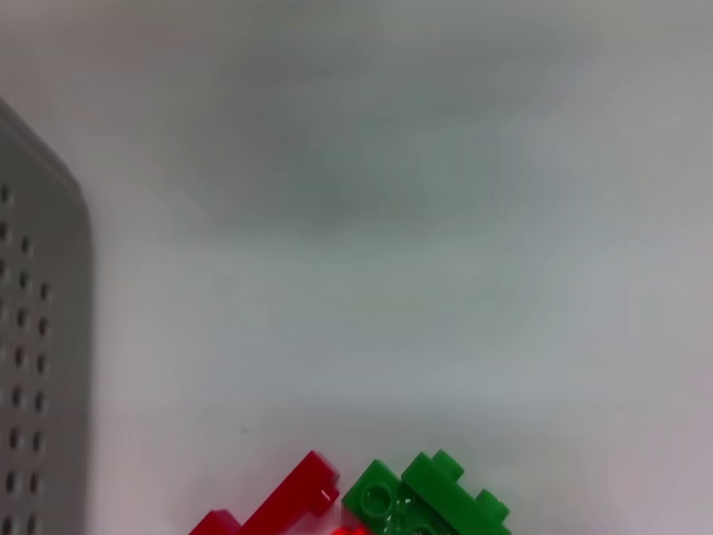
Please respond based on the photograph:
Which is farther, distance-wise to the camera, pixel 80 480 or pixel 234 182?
pixel 234 182

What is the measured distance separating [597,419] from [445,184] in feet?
0.287

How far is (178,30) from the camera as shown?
25.9cm

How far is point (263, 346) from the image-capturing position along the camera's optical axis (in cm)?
21.8

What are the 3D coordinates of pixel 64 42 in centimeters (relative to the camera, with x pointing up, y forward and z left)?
(8.9, 26.5, 11.0)

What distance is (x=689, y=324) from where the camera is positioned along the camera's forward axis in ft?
0.669

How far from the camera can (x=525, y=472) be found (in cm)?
19.8

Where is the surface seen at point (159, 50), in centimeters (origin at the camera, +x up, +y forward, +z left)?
(8.4, 25.8, 7.1)

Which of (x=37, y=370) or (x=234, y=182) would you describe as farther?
(x=234, y=182)

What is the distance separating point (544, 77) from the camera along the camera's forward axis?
0.768 ft

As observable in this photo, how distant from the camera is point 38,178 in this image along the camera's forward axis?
0.197 meters

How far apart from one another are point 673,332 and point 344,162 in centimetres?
11.7

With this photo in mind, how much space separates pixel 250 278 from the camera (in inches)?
8.88

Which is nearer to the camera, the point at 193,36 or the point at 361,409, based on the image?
the point at 361,409

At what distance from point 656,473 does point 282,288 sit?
4.88 inches

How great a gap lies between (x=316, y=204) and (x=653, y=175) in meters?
0.109

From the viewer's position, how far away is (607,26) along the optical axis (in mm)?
237
